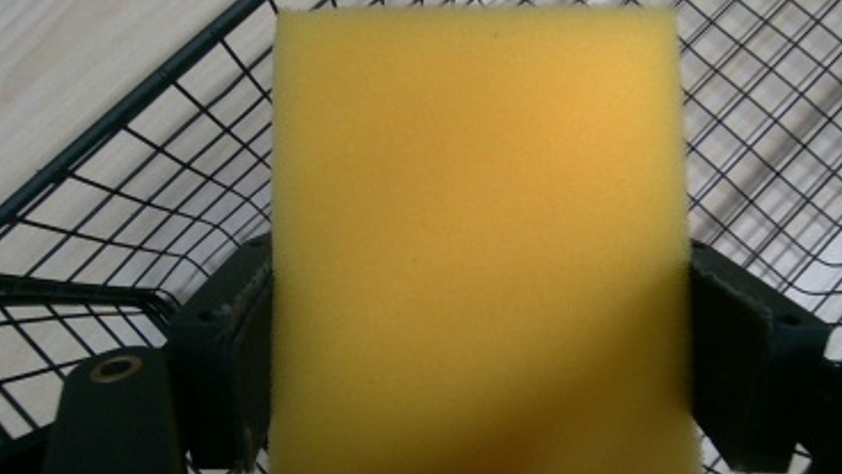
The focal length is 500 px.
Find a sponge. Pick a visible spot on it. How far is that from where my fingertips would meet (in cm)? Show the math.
Where the fingertips would meet: pixel (468, 259), depth ≈ 11.4 cm
Sponge: pixel (479, 262), depth ≈ 7.7 cm
Ahead = object depth - fingertip depth = 7.7 - 11.4 = -3.7 cm
Right of the fingertips ≈ -0.1 cm
Down from the fingertips ≈ -0.2 cm
Distance = sqrt(ahead^2 + right^2 + down^2) = sqrt((-3.7)^2 + (-0.1)^2 + (-0.2)^2) = 3.7 cm
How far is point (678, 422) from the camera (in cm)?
7.8
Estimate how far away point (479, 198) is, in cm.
7.7
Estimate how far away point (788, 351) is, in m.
0.065
